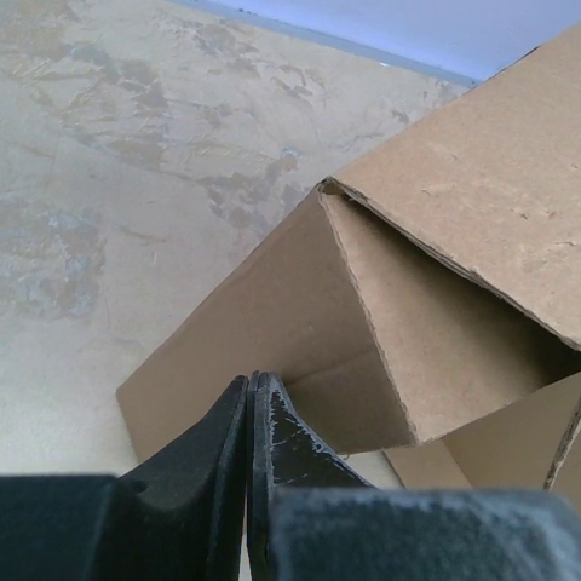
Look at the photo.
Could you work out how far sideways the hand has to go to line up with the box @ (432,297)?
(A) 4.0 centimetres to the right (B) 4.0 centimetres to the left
(A)
